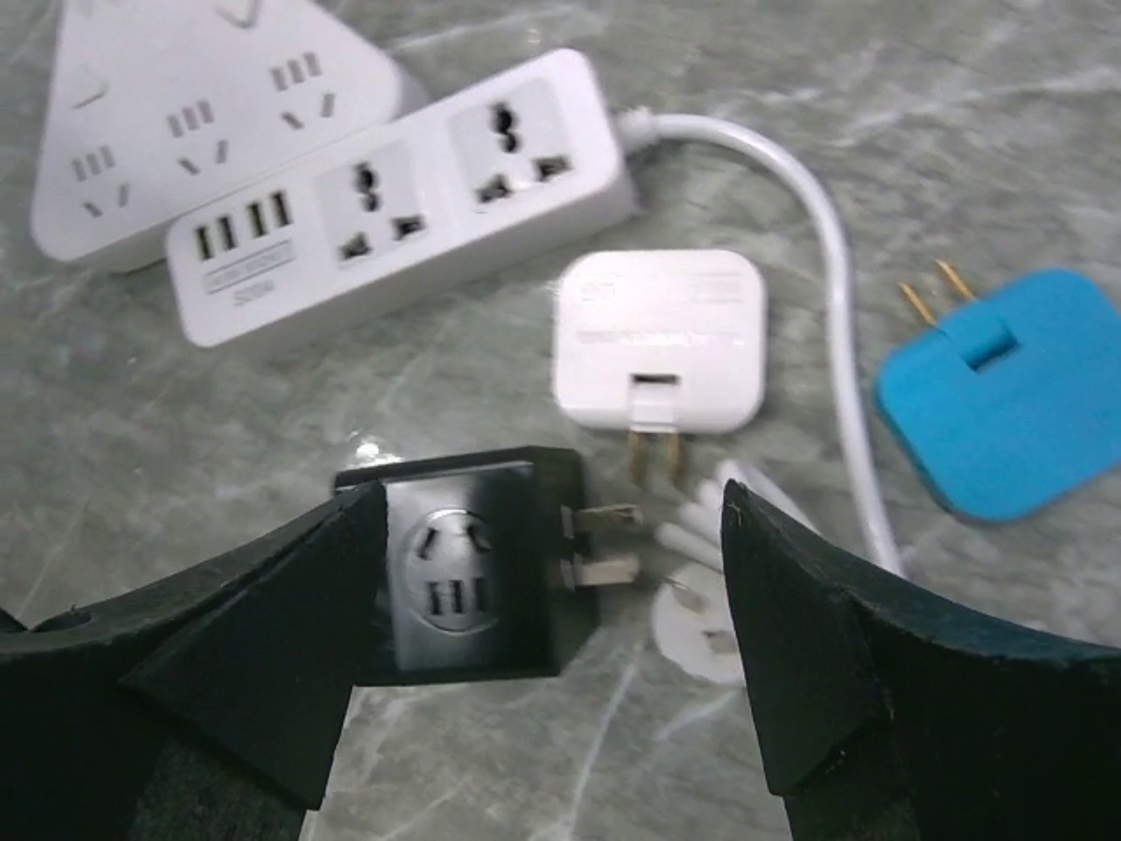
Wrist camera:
(1) Can you estimate how wide the white plug at (x=659, y=332) actually is?
(a) 3.0 cm (b) 6.5 cm
Solution: b
(2) Can you tell how far the white power strip at (x=181, y=97) is from the camera?
(a) 82.7 cm (b) 23.4 cm (c) 44.0 cm
Solution: b
